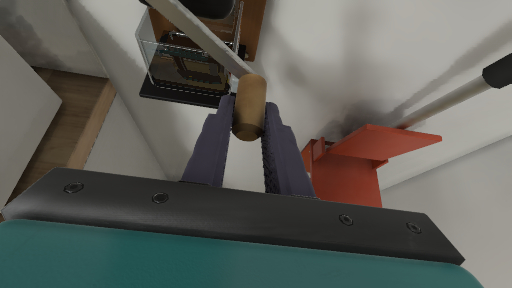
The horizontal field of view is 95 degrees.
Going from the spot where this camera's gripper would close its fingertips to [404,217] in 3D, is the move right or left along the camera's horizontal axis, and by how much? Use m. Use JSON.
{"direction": "right", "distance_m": 0.059}

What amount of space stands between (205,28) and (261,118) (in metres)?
0.071

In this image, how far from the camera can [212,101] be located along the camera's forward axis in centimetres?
27.1

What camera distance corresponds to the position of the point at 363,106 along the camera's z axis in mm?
445

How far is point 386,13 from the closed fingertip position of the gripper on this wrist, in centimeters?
22.2

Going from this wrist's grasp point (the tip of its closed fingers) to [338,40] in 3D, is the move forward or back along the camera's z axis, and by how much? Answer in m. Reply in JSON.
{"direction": "forward", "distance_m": 0.117}

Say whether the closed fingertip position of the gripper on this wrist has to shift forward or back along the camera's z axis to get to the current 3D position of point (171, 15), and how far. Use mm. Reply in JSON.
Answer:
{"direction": "back", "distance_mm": 59}

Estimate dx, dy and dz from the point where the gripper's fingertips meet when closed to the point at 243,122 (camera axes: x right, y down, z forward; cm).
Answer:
(-0.2, 1.3, -4.0)

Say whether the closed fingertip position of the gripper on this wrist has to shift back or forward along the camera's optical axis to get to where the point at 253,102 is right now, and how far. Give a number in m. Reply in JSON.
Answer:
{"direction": "back", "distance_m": 0.032}

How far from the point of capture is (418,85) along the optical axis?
0.386m

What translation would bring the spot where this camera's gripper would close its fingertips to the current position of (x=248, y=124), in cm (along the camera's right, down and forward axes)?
(0.2, 1.4, -4.0)

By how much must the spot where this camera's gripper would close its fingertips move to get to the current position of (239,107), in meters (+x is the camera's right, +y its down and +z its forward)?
(-0.005, 0.001, -0.032)

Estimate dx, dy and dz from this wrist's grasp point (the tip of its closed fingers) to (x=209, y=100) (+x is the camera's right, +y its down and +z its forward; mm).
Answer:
(-46, -22, 64)

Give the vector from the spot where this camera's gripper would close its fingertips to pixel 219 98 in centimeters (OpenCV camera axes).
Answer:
(-3.5, -2.5, 6.8)

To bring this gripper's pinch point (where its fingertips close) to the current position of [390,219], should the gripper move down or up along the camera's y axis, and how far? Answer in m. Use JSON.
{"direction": "down", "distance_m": 0.054}

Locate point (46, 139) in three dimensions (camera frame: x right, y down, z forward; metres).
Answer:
(-0.320, -0.007, 0.362)

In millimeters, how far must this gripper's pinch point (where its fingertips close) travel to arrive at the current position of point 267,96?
245

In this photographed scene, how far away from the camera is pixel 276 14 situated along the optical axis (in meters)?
0.297
